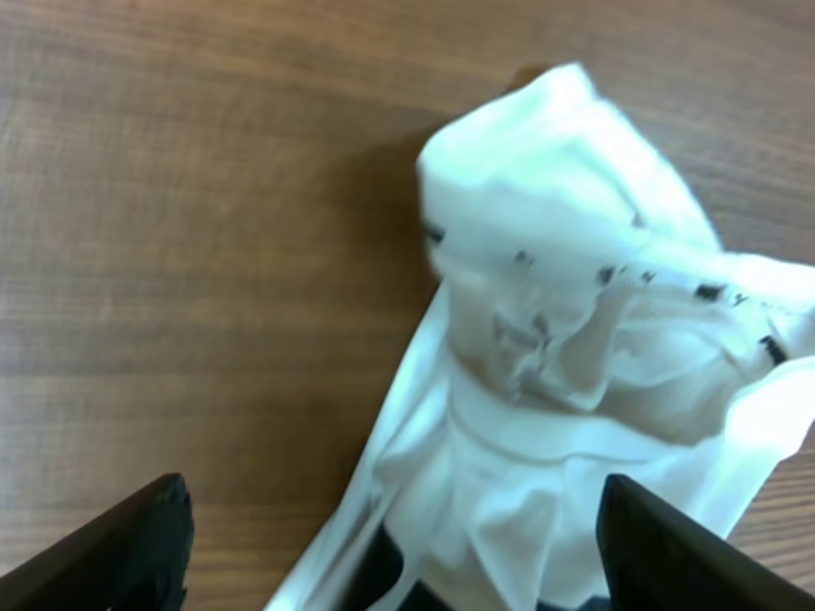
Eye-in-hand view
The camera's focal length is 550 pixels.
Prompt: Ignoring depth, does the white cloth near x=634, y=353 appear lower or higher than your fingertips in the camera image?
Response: Higher.

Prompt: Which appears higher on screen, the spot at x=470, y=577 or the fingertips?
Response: The fingertips.

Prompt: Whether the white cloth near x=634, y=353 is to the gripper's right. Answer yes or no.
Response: Yes.

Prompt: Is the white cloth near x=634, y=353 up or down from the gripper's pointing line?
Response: Down.

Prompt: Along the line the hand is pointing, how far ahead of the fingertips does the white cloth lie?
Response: 85 millimeters.

